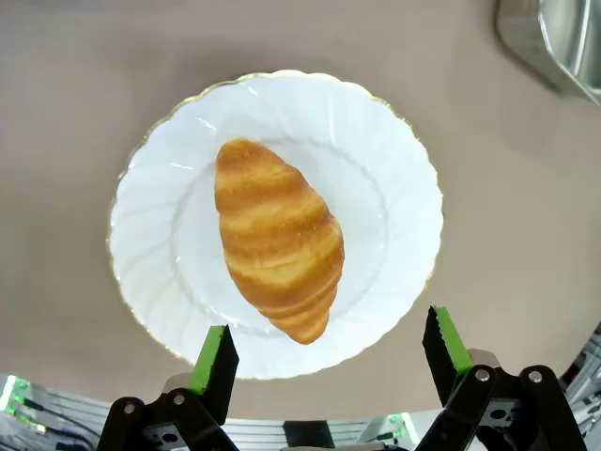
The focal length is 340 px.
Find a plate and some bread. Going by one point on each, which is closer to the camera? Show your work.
Plate: pixel (394, 168), depth ≈ 20.7 cm
Bread: pixel (277, 241), depth ≈ 17.4 cm
Compare the depths: 17.4 < 20.7
Closer to the camera: bread
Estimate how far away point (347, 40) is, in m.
0.179
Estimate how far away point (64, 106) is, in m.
0.159
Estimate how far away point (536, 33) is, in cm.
15.0
